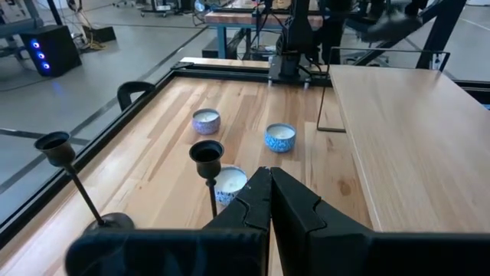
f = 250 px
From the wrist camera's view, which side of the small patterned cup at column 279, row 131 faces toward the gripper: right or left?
left
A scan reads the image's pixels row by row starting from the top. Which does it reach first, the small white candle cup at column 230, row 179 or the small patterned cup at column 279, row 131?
the small patterned cup
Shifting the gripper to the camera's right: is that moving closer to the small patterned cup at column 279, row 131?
yes
